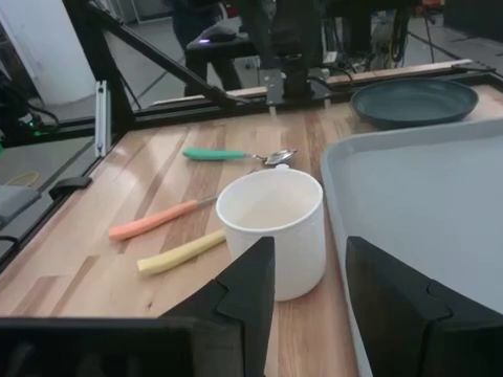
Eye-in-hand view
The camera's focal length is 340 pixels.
Q1. I need the approach-axis distance from the fingertips to the peach handle at pixel (135, 228). Tell me briefly.
A1. About 26.4 cm, forward only.

Q2. I need the approach-axis distance from the fingertips to the white cup at pixel (270, 203). Tell me briefly.
A2. About 19.4 cm, forward only.

Q3. I need the approach-axis distance from the fingertips to the tray at pixel (478, 198). Tell me briefly.
A3. About 25.2 cm, forward only.

Q4. Is the pointing axis of your fingers within 3 cm of the white cup at pixel (270, 203)? True or false?
A4. False

Q5. Is the gripper to the left of the tray at pixel (478, 198) in the image? True or false?
A5. True

Q6. Does reaching the peach handle at pixel (135, 228) mean moving the hand left or right? Tell me briefly.
A6. That's left.

